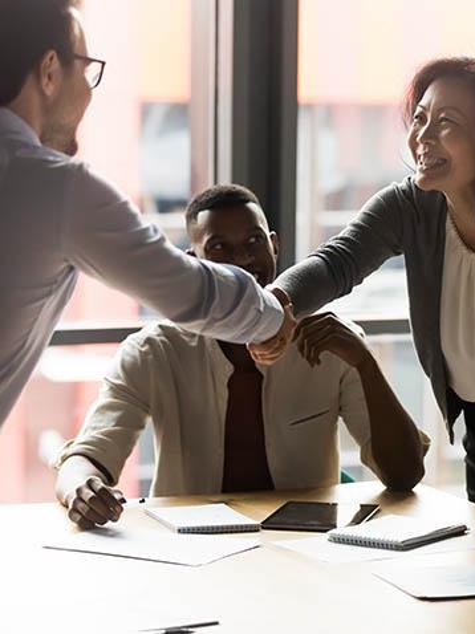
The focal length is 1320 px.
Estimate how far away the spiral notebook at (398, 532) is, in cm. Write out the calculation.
Edge pixels: (328, 539), (467, 526)
Real size ≈ 26.0 cm
Size in pixels = √((467 - 328)² + (539 - 526)²) = 140 px
Distance = focal length × real size / size in pixels = 1320 × 26.0 / 140 = 245.1 cm
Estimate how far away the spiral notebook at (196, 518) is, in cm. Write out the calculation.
Edge pixels: (152, 518), (251, 518)
Real size ≈ 19.3 cm
Size in pixels = 251 - 152 = 99 px
Distance = focal length × real size / size in pixels = 1320 × 19.3 / 99 = 257.3 cm
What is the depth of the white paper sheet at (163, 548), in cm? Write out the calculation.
Edge pixels: (43, 540), (244, 551)
Real size ≈ 36.7 cm
Size in pixels = √((244 - 43)² + (551 - 540)²) = 201 px
Distance = focal length × real size / size in pixels = 1320 × 36.7 / 201 = 241.0 cm
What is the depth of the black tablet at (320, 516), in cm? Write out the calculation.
Edge pixels: (260, 526), (380, 509)
Real size ≈ 23.8 cm
Size in pixels = √((380 - 260)² + (526 - 509)²) = 121 px
Distance = focal length × real size / size in pixels = 1320 × 23.8 / 121 = 259.6 cm
